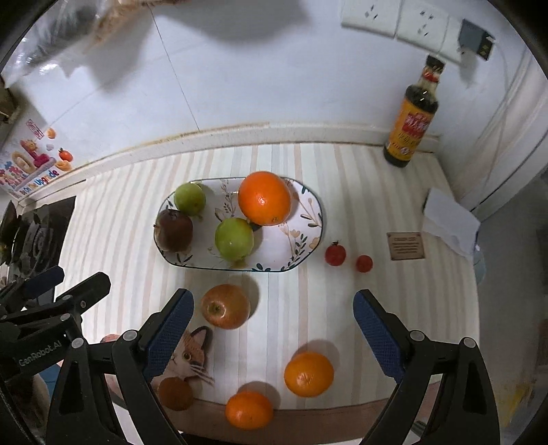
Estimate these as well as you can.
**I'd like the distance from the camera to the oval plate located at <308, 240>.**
Somewhere near 0.303 m.

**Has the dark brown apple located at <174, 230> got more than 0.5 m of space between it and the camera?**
No.

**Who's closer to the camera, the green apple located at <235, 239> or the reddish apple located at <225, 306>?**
It looks like the reddish apple is nearer.

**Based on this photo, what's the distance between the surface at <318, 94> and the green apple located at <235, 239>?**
It's about 0.282 m.

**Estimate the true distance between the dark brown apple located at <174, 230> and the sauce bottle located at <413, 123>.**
My estimate is 0.418 m.

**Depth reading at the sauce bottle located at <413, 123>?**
Estimated at 0.263 m.

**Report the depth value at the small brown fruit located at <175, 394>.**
0.205 m from the camera.

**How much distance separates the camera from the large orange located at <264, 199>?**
I'd estimate 0.272 m.

